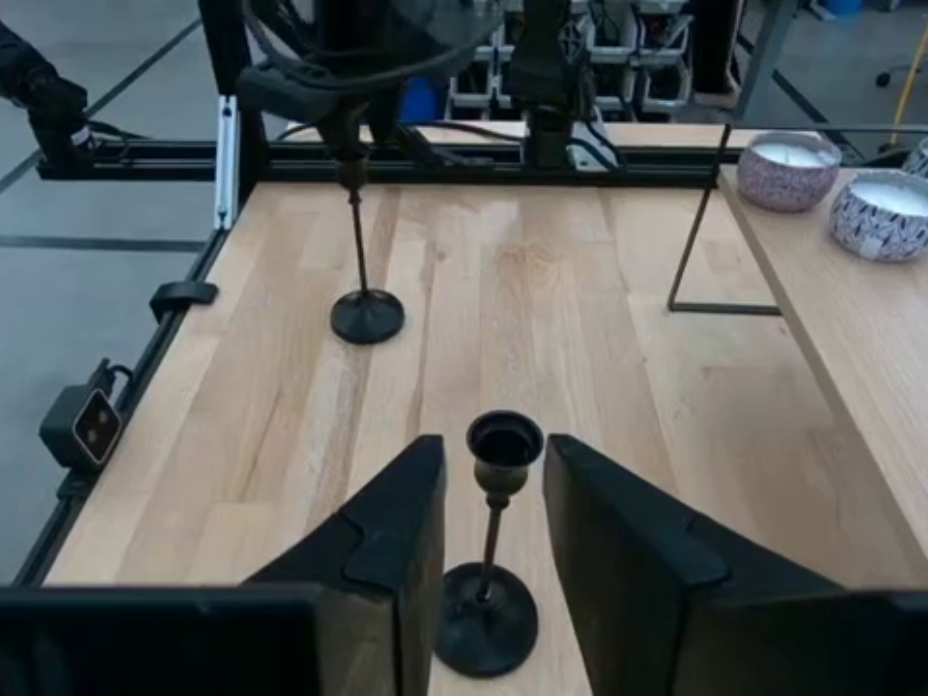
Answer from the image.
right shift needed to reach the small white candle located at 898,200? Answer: Yes.
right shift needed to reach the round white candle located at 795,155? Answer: Yes.
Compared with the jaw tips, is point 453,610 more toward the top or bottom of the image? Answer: Point 453,610 is nearer the bottom of the image than the jaw tips.
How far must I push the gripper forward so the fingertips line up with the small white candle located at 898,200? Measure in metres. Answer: Around 0.303 metres to go.
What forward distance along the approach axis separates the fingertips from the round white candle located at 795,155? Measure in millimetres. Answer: It's 354 millimetres.
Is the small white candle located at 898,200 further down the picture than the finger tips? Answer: No.
